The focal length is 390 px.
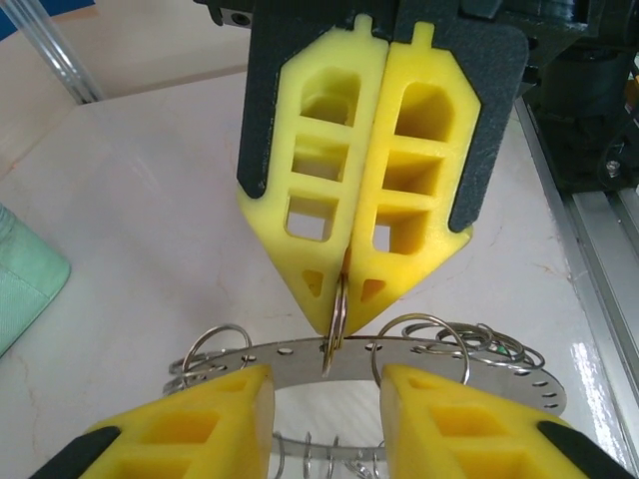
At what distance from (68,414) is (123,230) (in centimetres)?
19.5

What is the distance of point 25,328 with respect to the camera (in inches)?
13.69

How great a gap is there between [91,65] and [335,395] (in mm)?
786

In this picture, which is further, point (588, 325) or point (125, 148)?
point (125, 148)

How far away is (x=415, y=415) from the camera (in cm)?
6.7

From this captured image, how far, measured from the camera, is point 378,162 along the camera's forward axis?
78mm

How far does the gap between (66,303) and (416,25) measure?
40.0 cm

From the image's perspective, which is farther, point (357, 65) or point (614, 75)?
point (614, 75)

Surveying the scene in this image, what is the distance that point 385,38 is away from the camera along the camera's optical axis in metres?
0.072

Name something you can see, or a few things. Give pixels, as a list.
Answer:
- keyring [332,336]

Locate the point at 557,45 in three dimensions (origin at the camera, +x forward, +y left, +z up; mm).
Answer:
(100, -61, 50)

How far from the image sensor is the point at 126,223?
42.5 cm

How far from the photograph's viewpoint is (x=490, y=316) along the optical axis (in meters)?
0.252

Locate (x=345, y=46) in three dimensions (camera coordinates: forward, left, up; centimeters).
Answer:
(7.2, -0.5, 3.6)

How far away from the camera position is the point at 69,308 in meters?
0.357

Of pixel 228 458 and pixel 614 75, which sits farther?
pixel 614 75

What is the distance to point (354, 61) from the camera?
0.073m

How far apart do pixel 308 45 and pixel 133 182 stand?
46.9 centimetres
